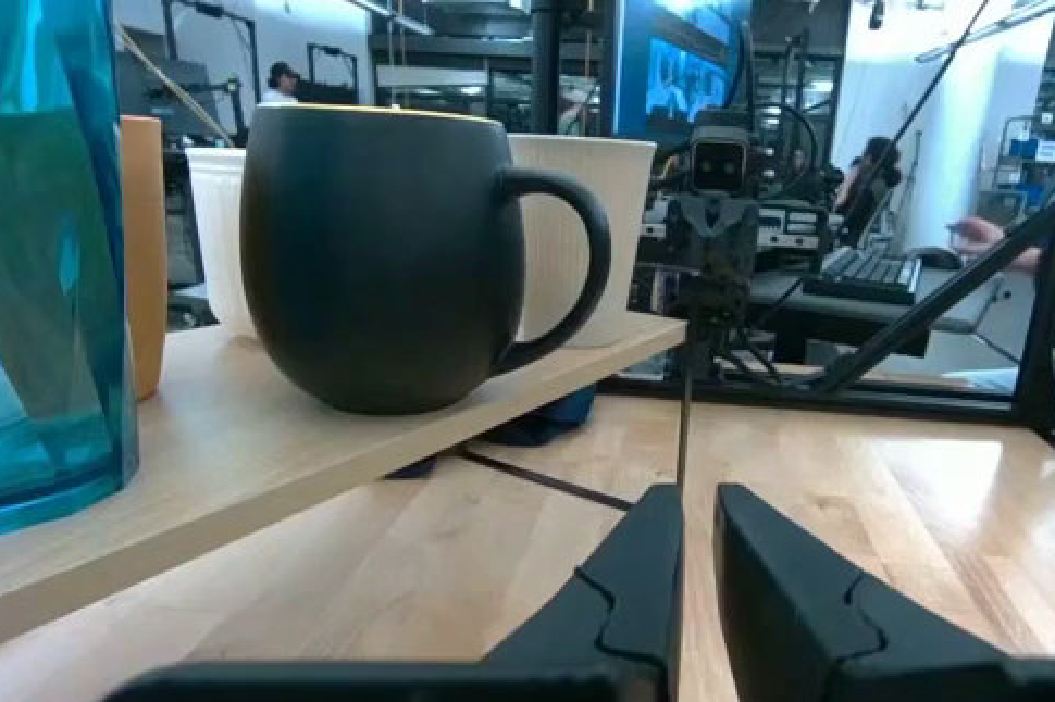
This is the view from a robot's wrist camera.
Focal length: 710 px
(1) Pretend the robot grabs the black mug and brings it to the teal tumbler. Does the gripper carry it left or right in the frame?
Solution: left
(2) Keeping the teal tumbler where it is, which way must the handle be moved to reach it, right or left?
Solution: left
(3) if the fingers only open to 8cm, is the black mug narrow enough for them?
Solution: no
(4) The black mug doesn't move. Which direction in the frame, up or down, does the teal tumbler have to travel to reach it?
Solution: up
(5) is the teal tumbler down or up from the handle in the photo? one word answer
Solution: down
